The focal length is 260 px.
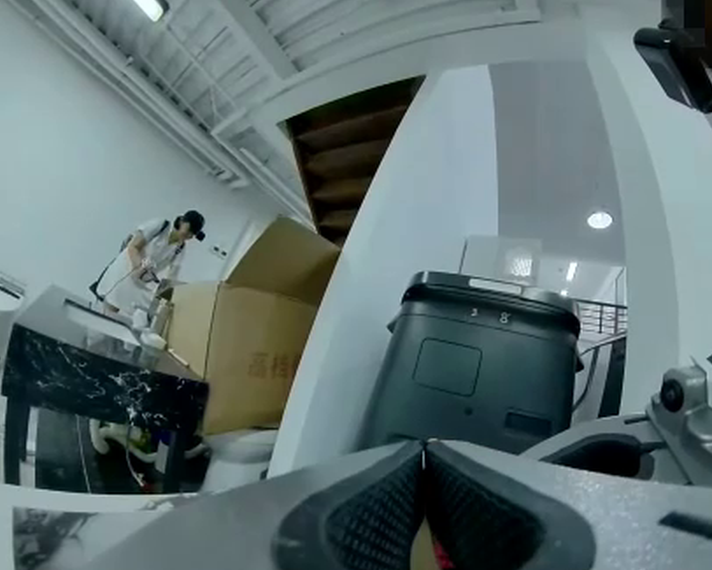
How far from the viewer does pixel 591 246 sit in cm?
314.8

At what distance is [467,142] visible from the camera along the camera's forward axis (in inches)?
71.14

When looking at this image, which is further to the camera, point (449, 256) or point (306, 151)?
point (306, 151)

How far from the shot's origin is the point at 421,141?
1185 mm

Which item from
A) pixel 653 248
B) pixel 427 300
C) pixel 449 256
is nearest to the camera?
pixel 653 248

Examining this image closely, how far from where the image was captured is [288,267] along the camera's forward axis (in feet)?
2.833

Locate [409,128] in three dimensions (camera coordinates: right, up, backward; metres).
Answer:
(0.221, 0.737, -1.148)

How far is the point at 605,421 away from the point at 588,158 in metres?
3.732

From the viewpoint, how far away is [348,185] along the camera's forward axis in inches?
95.31

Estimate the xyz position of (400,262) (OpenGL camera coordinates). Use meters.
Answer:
(0.184, 0.097, -1.099)

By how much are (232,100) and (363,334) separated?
2.776 m

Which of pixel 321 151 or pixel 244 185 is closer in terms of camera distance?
pixel 321 151

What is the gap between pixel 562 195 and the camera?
287.0cm

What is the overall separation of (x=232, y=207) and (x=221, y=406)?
3.281 meters

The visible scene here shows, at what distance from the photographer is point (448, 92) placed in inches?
55.69

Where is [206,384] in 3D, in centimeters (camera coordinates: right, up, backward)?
(-43.5, -27.0, -70.2)

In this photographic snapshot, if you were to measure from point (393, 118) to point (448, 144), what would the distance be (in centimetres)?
63.1

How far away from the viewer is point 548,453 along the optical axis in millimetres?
114

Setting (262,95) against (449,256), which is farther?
(262,95)

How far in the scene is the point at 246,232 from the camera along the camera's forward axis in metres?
3.533

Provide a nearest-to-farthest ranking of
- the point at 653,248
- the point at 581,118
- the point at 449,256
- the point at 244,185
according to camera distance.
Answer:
the point at 653,248
the point at 449,256
the point at 581,118
the point at 244,185

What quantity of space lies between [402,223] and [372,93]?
149.5 cm

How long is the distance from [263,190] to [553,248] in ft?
14.424
